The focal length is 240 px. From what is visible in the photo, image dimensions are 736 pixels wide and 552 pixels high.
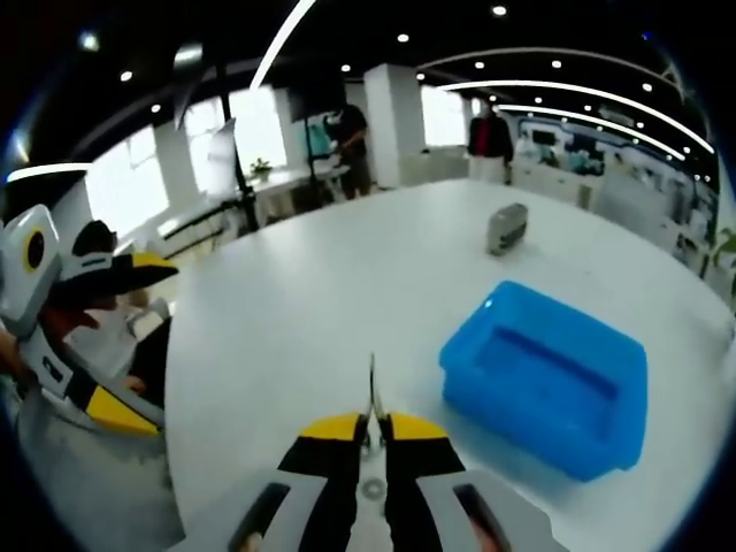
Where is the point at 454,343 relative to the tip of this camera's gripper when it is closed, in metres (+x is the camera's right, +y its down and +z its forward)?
(0.053, -0.027, 0.034)

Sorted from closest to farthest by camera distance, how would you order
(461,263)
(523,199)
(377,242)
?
(461,263) → (377,242) → (523,199)

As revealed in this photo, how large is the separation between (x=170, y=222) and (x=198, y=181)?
3.57 metres

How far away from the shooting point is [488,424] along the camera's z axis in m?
0.14

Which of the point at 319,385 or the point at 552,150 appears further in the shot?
the point at 552,150

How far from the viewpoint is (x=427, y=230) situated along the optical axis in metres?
0.47

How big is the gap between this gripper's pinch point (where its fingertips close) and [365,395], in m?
0.07

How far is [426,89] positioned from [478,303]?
5479 mm

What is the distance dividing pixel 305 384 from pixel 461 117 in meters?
6.32

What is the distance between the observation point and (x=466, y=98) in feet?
13.47

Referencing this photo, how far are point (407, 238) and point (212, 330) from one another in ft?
1.19

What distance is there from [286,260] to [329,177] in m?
1.96

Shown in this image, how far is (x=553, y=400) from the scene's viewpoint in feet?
0.48

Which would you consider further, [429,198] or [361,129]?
[361,129]

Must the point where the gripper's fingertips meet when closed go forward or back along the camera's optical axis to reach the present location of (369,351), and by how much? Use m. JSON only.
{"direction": "forward", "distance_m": 0.106}

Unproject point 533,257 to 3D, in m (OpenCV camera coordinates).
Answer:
(0.275, -0.062, 0.347)

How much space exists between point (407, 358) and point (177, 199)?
4.44 meters

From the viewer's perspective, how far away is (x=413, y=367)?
0.21 metres

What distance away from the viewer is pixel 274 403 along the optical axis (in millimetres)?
188

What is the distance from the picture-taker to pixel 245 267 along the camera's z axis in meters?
0.43

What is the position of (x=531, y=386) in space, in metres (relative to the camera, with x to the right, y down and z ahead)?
(0.137, 0.080, 0.165)

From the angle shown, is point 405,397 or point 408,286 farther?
point 408,286

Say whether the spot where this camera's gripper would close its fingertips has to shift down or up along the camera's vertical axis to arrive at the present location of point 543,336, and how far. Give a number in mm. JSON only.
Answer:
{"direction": "up", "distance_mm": 21}

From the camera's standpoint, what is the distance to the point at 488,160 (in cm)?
202.9

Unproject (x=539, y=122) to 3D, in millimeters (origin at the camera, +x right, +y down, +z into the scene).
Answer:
(3548, -3613, 3231)

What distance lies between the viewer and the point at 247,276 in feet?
1.31

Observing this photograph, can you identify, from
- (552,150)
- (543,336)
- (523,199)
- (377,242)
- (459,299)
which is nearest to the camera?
(543,336)
